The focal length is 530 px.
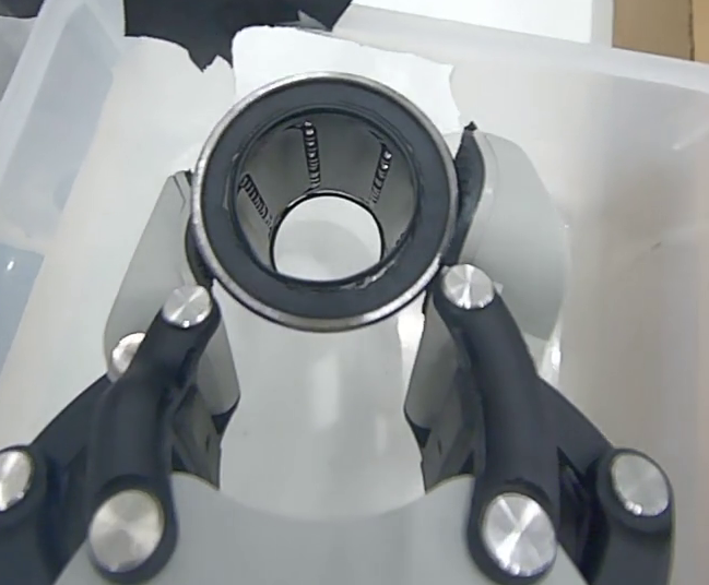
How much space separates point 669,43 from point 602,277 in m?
0.090

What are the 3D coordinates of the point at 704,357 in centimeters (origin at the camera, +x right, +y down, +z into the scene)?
(8.7, 1.7, 13.5)

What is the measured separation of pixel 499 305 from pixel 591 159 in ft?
0.369

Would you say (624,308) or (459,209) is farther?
(624,308)

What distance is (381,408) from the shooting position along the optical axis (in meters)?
0.211

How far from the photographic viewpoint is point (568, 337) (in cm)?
20.9

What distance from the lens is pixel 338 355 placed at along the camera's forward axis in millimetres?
213

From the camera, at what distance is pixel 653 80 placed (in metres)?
0.126

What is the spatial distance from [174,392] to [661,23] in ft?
0.686

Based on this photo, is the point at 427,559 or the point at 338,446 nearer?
the point at 427,559

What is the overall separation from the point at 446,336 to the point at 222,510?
0.042 m

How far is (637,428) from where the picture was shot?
0.161 m

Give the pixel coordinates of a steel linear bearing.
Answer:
(327, 274)

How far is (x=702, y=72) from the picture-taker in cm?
12.3

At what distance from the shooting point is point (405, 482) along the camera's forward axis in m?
0.208

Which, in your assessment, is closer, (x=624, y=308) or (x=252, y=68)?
(x=252, y=68)

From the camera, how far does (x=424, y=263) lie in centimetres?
10.2

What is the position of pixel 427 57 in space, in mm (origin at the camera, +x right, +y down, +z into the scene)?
(20, -63, 133)
